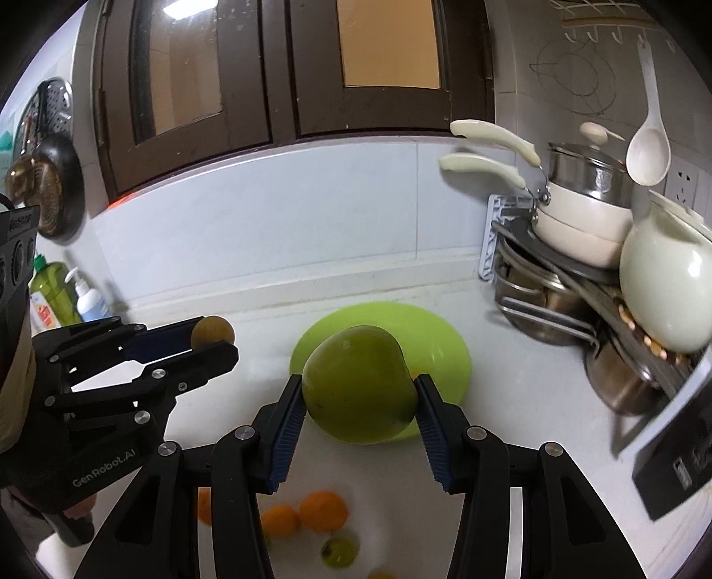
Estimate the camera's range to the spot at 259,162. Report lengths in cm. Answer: 32.7cm
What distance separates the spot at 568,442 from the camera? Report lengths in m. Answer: 0.213m
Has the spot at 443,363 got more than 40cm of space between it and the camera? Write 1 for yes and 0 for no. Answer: 0
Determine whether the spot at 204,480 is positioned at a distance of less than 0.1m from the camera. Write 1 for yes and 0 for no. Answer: 1
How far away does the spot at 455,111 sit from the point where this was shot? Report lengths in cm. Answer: 36.8cm
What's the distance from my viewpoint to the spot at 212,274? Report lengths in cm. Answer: 41.4cm
